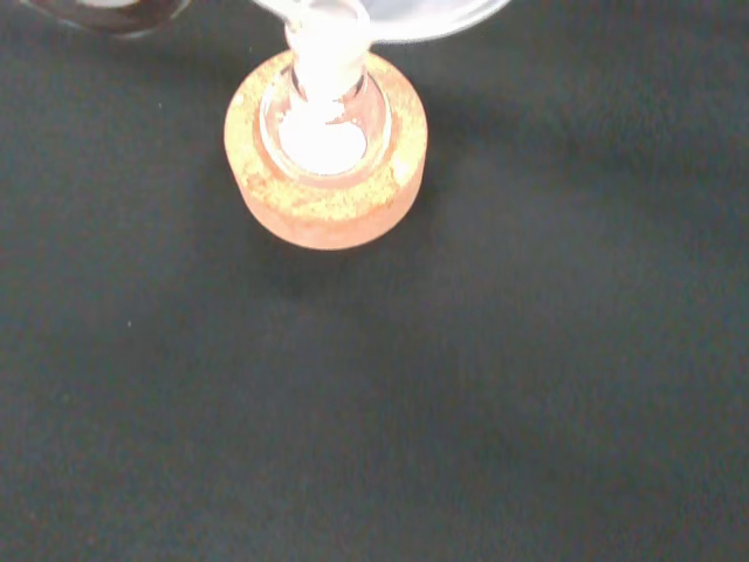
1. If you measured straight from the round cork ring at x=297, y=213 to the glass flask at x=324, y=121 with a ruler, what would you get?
35 mm
